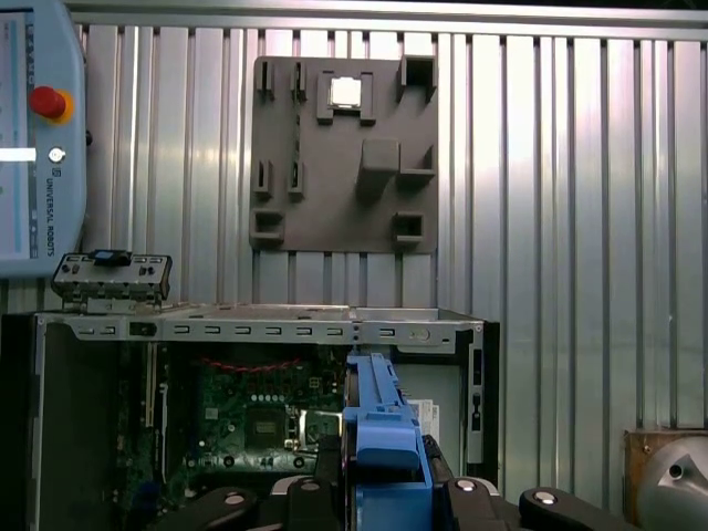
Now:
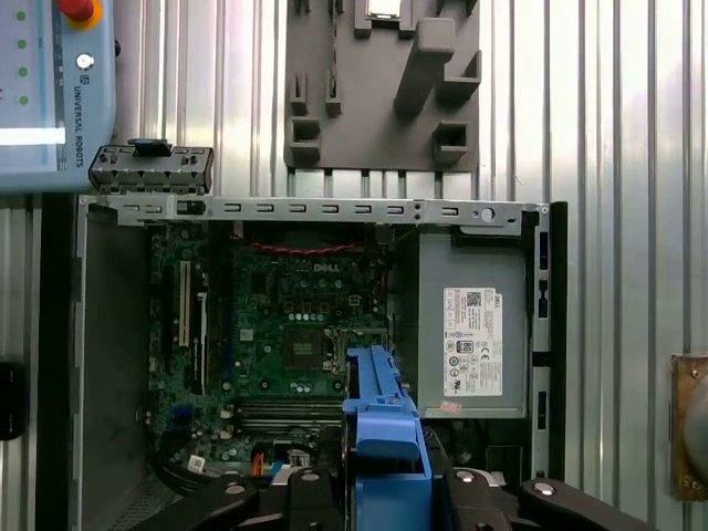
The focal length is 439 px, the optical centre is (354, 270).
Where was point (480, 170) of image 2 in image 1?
[439, 250]
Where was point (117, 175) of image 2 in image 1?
[78, 285]
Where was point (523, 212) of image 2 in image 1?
[457, 332]
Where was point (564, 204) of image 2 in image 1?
[496, 325]
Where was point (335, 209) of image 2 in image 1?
[278, 331]
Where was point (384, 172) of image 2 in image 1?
[346, 253]
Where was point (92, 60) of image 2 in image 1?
[63, 153]
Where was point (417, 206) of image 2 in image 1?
[356, 327]
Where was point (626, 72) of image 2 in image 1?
[581, 155]
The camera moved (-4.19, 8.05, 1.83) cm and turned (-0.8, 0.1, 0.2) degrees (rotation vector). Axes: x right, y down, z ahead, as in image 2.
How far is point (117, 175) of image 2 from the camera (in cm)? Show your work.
Match in image 1: (78, 285)
Lens distortion: small
Corrected for the turn = (78, 285) rotated by (0.8, -0.1, -0.2) degrees = (77, 280)
Disparity in y = 280 - 175 = 105 px
Pixels from centre = 280 - 270 = 10 px
Depth = (focal length * move down - pixels from centre * move ahead) / disparity = (439 * 8.05 - 10 * 1.83) / 105 = (3533.95 - 18.3) / 105 = 3515.65 / 105 = 33.5 cm
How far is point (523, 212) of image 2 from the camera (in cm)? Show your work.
Match in image 1: (457, 332)
Lens distortion: small
Corrected for the turn = (457, 332) rotated by (0.8, -0.1, -0.2) degrees = (456, 325)
Disparity in y = 325 - 212 = 113 px
Pixels from centre = 325 - 270 = 55 px
Depth = (focal length * move down - pixels from centre * move ahead) / disparity = (439 * 8.05 - 55 * 1.83) / 113 = (3533.95 - 100.65) / 113 = 3433.3 / 113 = 30.4 cm
